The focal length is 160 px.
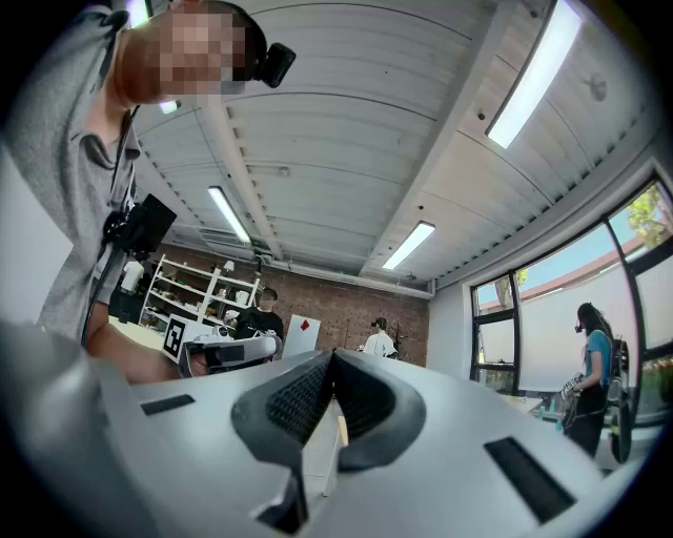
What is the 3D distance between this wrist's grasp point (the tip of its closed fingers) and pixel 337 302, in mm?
3500

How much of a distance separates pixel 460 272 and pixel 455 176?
7.081 feet

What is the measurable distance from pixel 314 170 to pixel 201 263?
3.883 metres

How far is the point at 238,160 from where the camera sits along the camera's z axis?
1.435 metres

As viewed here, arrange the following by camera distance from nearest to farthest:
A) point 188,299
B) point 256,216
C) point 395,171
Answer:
point 395,171 < point 256,216 < point 188,299

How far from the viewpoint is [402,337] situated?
3.346 m

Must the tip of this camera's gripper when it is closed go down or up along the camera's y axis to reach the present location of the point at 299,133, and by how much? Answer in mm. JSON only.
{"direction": "up", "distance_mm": 1365}

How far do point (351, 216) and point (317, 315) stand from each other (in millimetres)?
2222

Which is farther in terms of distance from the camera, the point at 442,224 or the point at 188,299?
the point at 188,299

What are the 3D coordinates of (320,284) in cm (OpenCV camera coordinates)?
(-36.6, 31.4, 365.2)

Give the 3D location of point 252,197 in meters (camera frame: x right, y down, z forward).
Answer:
(-1.174, -1.045, 1.979)

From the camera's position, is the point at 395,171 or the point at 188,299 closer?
the point at 395,171

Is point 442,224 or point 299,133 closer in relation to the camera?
point 299,133

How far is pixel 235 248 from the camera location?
10.428ft

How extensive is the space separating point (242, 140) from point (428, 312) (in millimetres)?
4774

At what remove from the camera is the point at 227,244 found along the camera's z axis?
9.986ft

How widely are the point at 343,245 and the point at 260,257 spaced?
1846 mm

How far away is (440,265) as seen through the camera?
112.12 inches

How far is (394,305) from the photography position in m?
3.626

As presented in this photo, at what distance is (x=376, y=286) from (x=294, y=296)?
184.0 cm

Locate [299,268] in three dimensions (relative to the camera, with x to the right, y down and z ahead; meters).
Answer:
(-0.780, -0.048, 3.311)

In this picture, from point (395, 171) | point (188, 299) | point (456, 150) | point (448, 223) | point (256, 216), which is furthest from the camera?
point (188, 299)

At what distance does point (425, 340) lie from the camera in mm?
3343

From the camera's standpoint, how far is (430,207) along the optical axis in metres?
1.713

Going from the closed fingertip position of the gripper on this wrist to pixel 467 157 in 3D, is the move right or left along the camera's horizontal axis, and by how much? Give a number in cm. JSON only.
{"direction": "right", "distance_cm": 122.5}

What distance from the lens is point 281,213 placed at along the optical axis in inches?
95.41

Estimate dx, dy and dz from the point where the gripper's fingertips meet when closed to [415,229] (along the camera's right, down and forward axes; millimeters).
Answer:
(899, -513, 1527)
